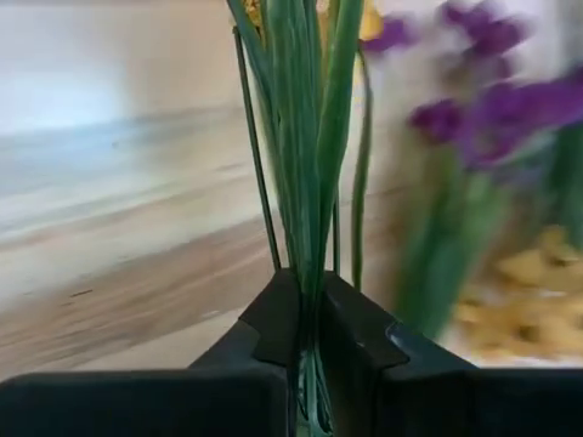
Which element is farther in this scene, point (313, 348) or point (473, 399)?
point (313, 348)

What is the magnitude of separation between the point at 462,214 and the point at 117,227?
0.176 metres

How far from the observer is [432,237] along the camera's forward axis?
218 mm

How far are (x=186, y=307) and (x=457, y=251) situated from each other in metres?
0.146

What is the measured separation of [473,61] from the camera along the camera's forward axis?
221 mm

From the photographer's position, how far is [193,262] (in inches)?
6.49

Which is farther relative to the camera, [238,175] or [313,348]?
[238,175]

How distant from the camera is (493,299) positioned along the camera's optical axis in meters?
0.232

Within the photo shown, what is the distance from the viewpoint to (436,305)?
0.213 metres

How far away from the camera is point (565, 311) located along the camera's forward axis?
22.7cm

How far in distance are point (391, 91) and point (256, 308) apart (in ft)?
0.547

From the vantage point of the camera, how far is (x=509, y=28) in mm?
216

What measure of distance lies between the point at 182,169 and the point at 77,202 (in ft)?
0.139

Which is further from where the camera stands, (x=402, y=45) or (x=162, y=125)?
(x=402, y=45)

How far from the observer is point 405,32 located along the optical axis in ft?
0.643

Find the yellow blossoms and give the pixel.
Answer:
[367,21]

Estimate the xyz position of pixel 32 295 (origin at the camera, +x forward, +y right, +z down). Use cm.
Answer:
(13.6, -9.4, 2.8)

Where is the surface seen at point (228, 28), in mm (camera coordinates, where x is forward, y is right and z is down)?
(170, -27, -83)
